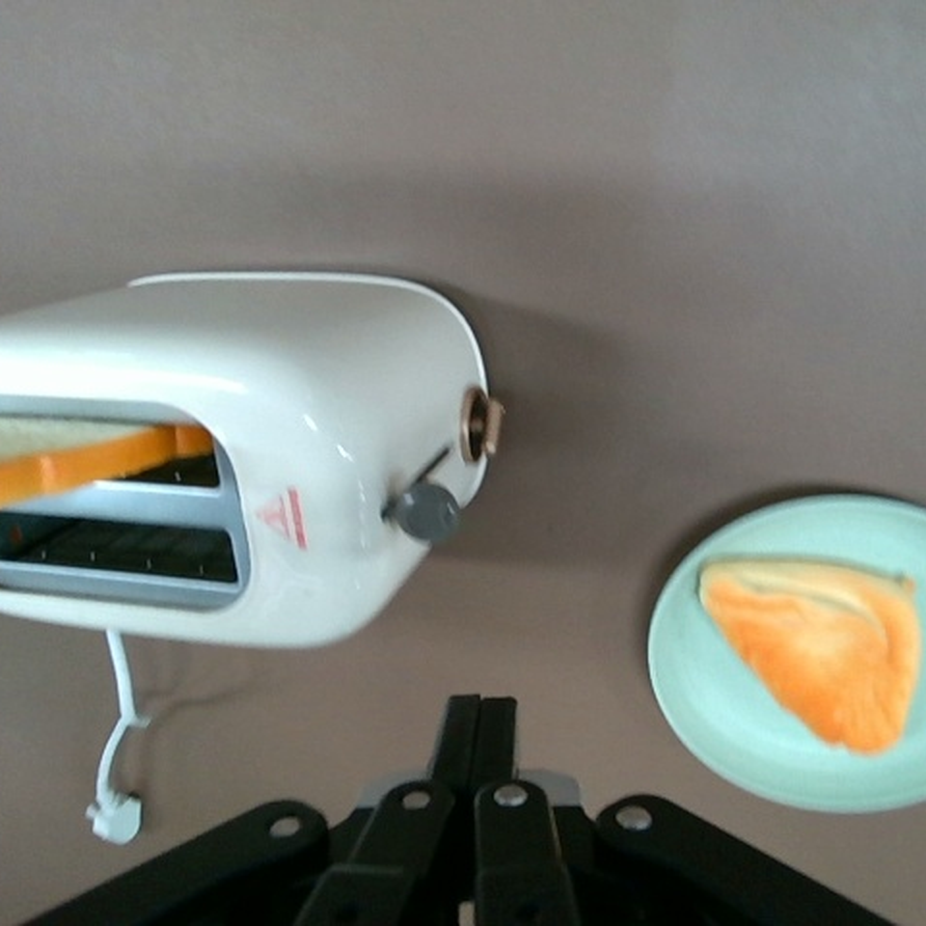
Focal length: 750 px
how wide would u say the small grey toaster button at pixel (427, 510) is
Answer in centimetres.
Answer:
about 2.3 centimetres
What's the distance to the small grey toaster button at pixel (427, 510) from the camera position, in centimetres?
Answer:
about 27.2 centimetres
